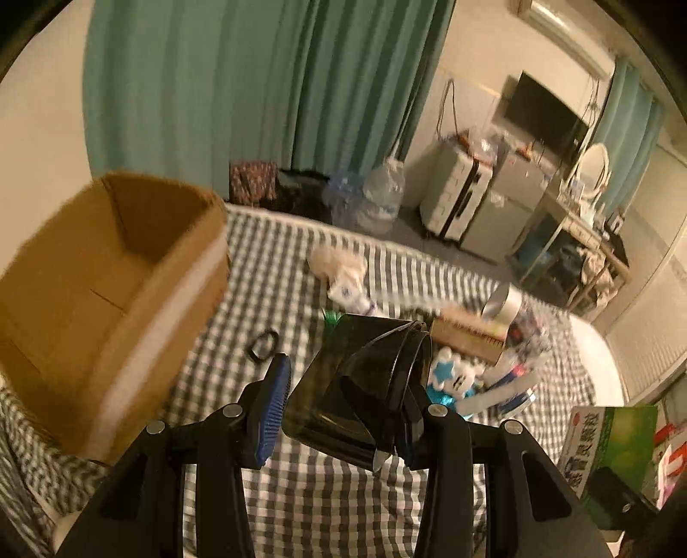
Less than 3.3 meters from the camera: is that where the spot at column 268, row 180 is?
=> Yes
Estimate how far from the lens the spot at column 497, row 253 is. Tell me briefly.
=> About 1.6 meters.
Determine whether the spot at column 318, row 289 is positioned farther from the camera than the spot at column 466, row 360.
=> Yes
